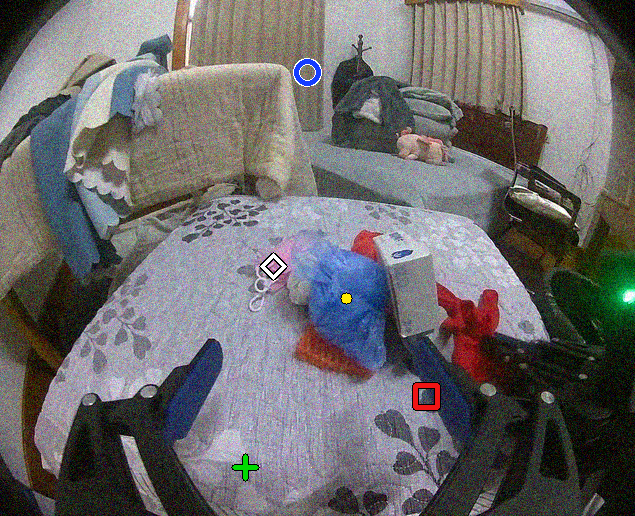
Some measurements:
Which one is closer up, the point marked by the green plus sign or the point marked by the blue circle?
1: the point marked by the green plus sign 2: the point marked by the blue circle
1

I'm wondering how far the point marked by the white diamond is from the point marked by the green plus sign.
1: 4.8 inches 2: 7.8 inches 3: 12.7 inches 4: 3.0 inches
2

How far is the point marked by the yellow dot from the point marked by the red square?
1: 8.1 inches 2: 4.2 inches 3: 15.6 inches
2

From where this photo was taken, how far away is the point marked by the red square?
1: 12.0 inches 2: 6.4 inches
2

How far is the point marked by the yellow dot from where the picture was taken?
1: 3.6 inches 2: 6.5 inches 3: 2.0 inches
2

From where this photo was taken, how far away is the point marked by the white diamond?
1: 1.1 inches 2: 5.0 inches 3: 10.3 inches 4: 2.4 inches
3

